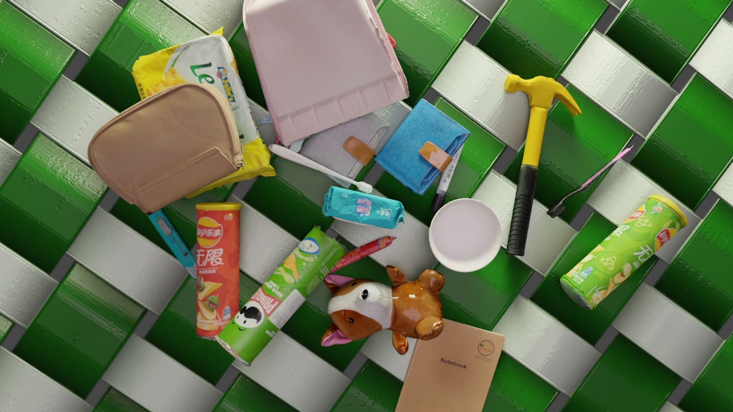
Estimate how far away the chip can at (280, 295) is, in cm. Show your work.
Opposite edges: (332, 237), (230, 354)
True size parallel to the image plane ≈ 24.5 cm
Size in pixels = √((332 - 230)² + (354 - 237)²) = 155 px
Focal length ≈ 530 px
Depth = focal length × true size / size in pixels = 530 × 24.5 / 155 = 83.8 cm
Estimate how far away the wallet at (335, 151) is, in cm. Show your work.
Opposite edges: (372, 113), (333, 171)
True size parallel to the image plane ≈ 11.4 cm
Size in pixels = √((372 - 333)² + (171 - 113)²) = 70 px
Depth = focal length × true size / size in pixels = 530 × 11.4 / 70 = 86.3 cm
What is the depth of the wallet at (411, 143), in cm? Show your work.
Opposite edges: (446, 114), (396, 179)
True size parallel to the image plane ≈ 13.4 cm
Size in pixels = √((446 - 396)² + (179 - 114)²) = 82 px
Depth = focal length × true size / size in pixels = 530 × 13.4 / 82 = 86.6 cm
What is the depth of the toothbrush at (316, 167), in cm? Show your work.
Opposite edges: (268, 146), (372, 190)
True size parallel to the image plane ≈ 18.2 cm
Size in pixels = √((372 - 268)² + (190 - 146)²) = 113 px
Depth = focal length × true size / size in pixels = 530 × 18.2 / 113 = 85.4 cm
